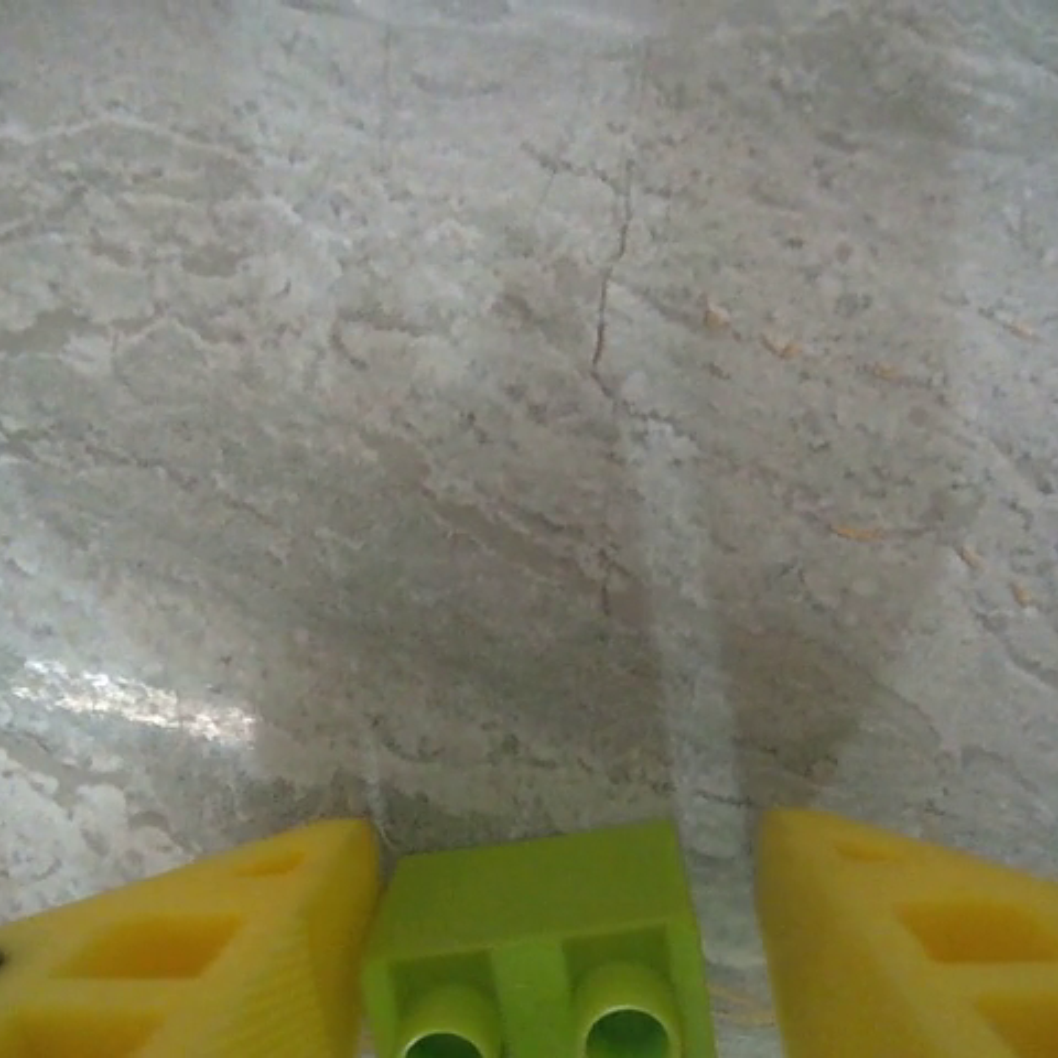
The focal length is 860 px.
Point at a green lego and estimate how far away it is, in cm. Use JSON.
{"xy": [552, 946], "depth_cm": 7.9}
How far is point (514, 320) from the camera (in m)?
0.089
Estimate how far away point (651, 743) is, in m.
0.094
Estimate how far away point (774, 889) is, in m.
0.087
